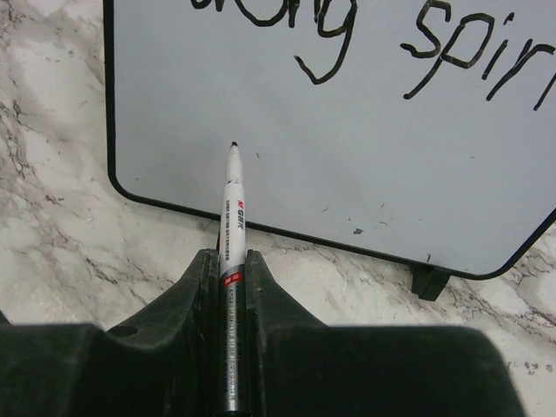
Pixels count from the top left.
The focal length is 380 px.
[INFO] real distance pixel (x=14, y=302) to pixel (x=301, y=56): 25.4 cm
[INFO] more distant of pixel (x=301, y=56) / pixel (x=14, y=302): pixel (x=14, y=302)
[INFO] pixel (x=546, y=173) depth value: 24.0 cm
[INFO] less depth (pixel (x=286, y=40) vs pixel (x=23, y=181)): pixel (x=286, y=40)
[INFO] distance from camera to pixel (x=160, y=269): 27.8 cm
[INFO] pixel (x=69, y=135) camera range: 29.5 cm
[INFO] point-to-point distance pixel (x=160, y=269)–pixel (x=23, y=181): 12.9 cm
